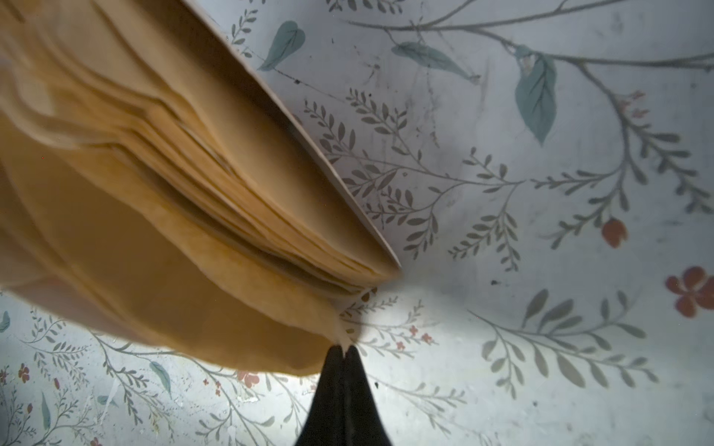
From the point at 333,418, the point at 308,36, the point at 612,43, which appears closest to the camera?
the point at 333,418

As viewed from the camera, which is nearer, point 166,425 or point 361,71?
point 361,71

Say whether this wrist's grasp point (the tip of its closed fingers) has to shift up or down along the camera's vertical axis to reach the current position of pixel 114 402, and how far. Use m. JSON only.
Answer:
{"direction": "down", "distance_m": 0.082}

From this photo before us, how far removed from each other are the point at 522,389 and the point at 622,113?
11.5 cm

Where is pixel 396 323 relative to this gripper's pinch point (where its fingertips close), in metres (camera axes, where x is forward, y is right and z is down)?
(0.032, 0.027, 0.000)

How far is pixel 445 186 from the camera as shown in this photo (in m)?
0.119

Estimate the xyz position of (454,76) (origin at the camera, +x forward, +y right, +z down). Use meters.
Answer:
(0.117, 0.051, -0.062)

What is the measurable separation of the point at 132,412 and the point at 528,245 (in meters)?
0.278

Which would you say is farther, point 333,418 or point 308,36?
point 308,36

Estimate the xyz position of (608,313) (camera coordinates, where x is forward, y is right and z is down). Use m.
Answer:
(0.101, 0.107, 0.037)

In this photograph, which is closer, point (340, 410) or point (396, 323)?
point (340, 410)

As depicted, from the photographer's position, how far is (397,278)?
0.414ft

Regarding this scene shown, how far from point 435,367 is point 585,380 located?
0.059 m

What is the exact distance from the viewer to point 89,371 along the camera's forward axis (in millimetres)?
199

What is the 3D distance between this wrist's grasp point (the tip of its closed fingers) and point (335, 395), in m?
0.026

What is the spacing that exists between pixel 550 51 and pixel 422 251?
9.6cm

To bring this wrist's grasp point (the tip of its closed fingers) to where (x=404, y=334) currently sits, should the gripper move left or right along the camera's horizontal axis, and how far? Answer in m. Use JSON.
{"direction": "right", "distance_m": 0.031}

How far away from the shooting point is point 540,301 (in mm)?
108

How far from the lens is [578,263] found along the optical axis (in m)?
0.104

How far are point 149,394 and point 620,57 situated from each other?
0.317 meters

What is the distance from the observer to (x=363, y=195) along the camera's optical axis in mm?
131

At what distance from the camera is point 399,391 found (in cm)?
12.7

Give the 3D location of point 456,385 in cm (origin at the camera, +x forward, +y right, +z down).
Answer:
(11.9, 5.3, 7.5)

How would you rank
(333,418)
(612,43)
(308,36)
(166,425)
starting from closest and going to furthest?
(333,418), (612,43), (308,36), (166,425)

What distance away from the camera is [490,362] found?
11.4cm

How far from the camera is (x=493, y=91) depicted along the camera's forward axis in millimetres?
112
